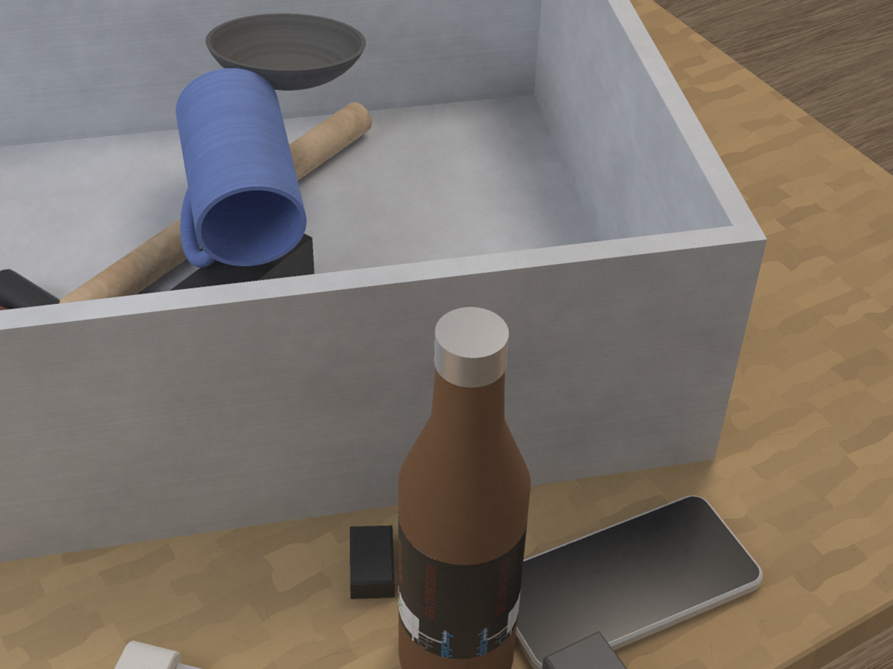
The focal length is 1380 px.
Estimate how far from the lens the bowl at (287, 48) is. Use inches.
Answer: about 37.1 inches
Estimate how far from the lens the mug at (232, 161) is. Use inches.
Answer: about 31.6 inches
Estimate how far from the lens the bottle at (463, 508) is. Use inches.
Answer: about 23.6 inches
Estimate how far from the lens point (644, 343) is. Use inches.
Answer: about 29.1 inches
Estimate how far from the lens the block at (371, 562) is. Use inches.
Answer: about 29.2 inches
